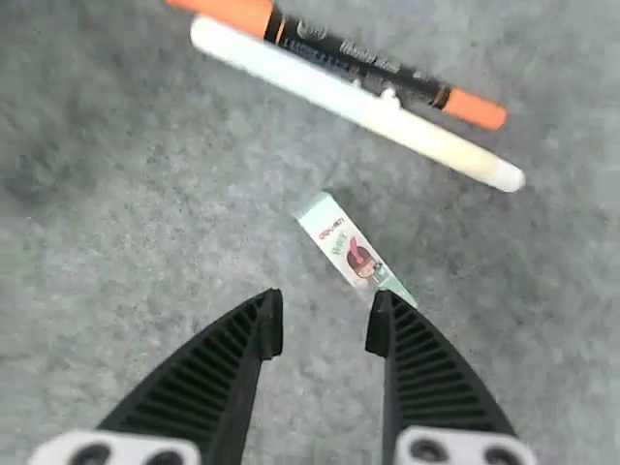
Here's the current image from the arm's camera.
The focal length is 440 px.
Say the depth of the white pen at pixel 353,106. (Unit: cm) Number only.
17.3
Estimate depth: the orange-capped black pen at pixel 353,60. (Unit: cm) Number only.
17.4
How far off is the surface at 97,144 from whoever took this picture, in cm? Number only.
16.9
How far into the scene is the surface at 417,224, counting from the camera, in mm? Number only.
191
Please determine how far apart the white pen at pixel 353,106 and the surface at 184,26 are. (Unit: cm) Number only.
7.2
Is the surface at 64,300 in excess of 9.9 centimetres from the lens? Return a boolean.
true
